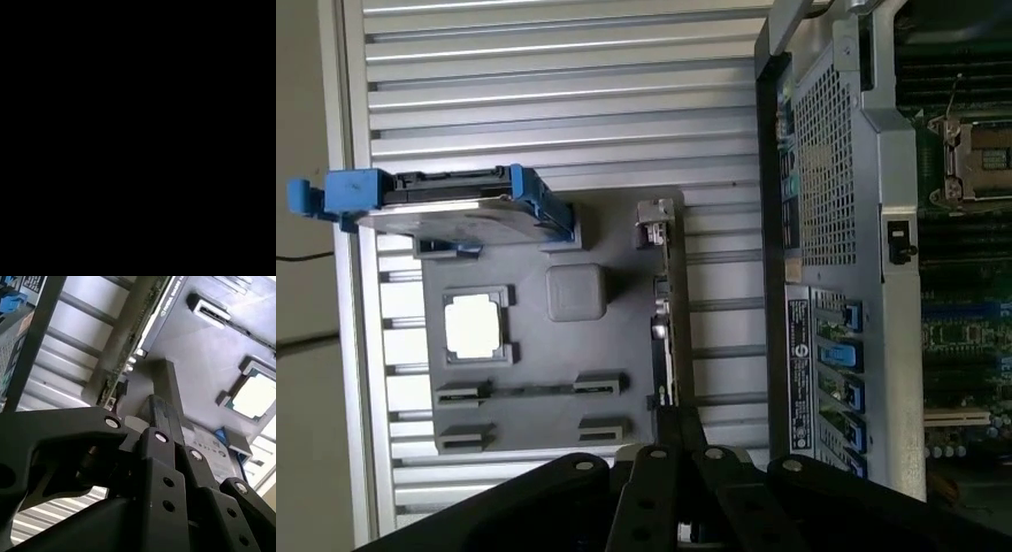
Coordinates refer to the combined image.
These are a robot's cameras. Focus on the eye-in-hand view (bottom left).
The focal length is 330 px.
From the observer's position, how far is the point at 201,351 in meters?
0.355

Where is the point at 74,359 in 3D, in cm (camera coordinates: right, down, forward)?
(-7.0, -5.9, 36.7)

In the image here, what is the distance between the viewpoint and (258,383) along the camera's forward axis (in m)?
0.357

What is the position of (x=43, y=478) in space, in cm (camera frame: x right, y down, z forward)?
(-2.9, 2.0, 10.1)

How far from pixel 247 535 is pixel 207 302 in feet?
0.874

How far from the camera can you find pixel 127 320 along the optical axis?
340 millimetres

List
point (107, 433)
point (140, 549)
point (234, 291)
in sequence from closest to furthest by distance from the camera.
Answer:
point (140, 549)
point (107, 433)
point (234, 291)

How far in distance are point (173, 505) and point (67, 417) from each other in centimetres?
4.4

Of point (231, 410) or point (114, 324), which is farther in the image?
point (231, 410)

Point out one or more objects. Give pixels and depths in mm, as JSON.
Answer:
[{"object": "thin strip", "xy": [157, 302], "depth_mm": 260}]

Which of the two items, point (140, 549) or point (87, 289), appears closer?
point (140, 549)

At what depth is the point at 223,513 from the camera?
8.9cm

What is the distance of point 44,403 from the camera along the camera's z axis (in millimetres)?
396

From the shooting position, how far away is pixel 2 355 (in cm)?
27.0

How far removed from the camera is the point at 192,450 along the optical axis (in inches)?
5.01

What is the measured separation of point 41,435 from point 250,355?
0.312 metres

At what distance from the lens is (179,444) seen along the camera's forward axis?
0.130 m

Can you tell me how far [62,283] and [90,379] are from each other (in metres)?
0.106
